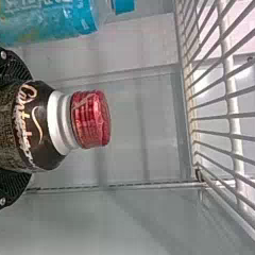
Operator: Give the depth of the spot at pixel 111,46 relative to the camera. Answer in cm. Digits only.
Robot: 38.8
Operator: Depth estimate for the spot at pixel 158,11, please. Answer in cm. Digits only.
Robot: 39.0
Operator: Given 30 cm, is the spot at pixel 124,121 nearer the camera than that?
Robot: No
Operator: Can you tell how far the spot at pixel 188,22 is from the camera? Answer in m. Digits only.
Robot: 0.328
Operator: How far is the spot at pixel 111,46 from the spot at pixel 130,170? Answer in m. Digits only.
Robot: 0.215
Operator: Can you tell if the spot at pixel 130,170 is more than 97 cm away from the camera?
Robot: No
